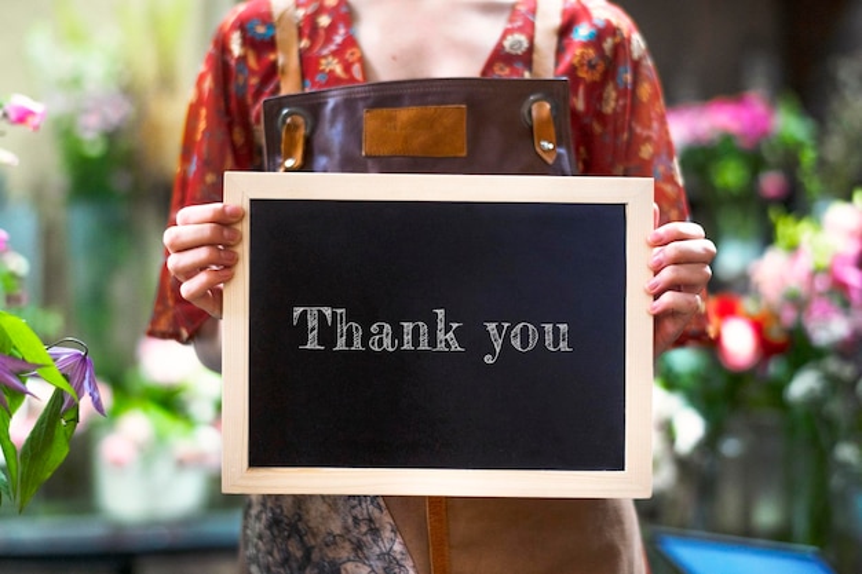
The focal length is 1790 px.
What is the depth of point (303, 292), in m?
1.445
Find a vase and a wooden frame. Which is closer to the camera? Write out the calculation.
Vase: at (150, 487), depth ≈ 255.1 cm
Wooden frame: at (445, 478), depth ≈ 143.3 cm
Compare the depths: 143.3 < 255.1
Answer: wooden frame
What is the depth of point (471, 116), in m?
1.536
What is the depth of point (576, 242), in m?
1.446
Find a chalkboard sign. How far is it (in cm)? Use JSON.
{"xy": [438, 337], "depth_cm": 144.7}
